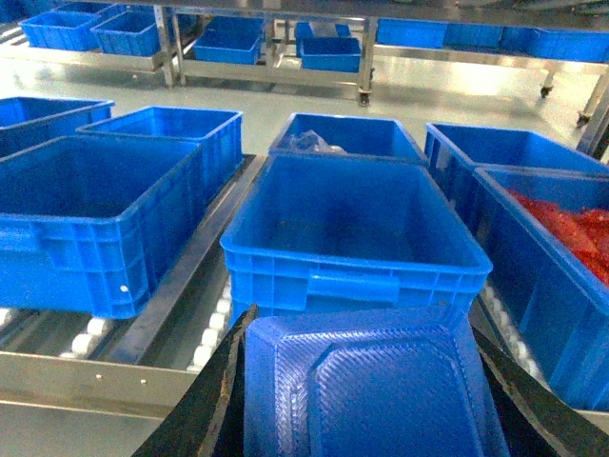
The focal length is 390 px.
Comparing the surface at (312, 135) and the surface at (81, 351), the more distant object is the surface at (312, 135).
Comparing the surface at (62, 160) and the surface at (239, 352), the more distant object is the surface at (62, 160).
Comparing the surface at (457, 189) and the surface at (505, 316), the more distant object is the surface at (457, 189).
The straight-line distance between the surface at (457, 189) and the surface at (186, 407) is 37 inches.
